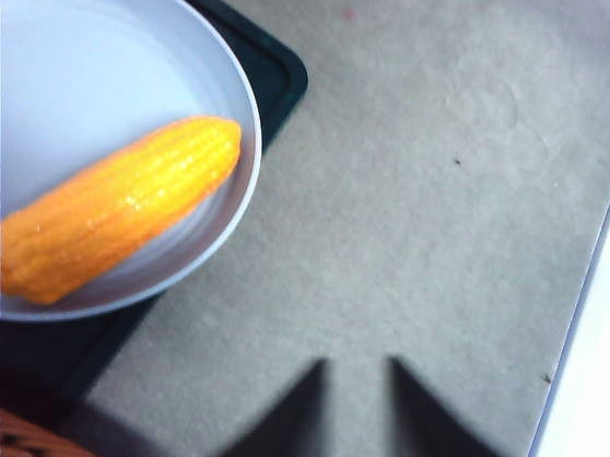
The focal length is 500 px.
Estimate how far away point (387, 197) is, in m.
0.339
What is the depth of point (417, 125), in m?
0.364
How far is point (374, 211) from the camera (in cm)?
33.3
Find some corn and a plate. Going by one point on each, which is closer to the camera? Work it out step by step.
Corn: at (91, 222), depth ≈ 22.5 cm
Plate: at (105, 63), depth ≈ 28.9 cm
Comparison: 22.5 < 28.9
Closer: corn
